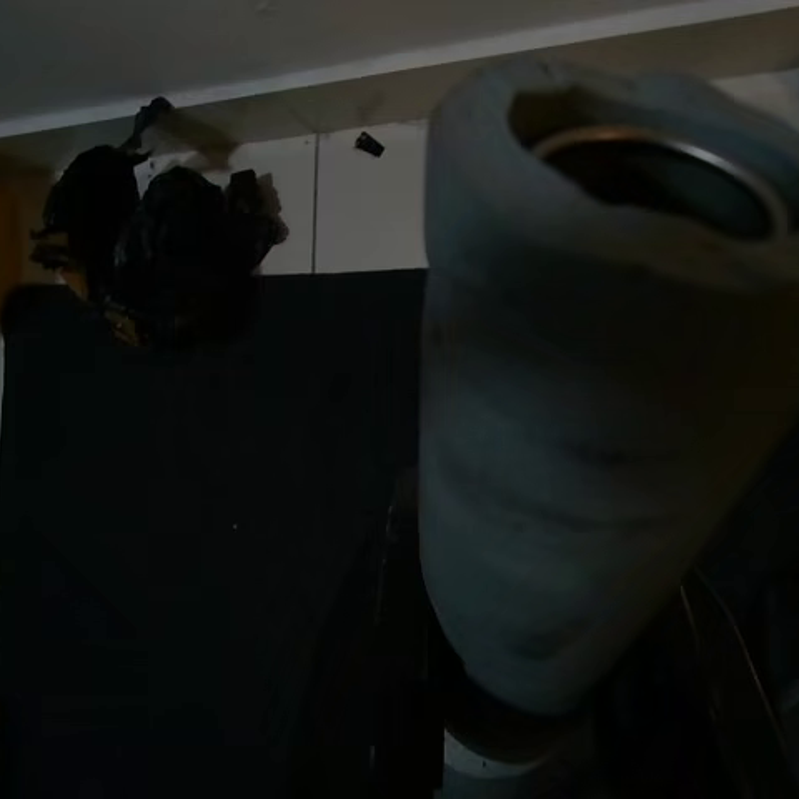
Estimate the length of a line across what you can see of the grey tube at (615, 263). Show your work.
True size ≈ 5.1 cm
Endpoints: (426, 578), (718, 93)
Apparent size = √((718 − 426)² + (578 − 93)²) = 566 px
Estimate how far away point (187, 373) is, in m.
0.82
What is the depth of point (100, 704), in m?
0.83
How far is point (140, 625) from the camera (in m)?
0.82
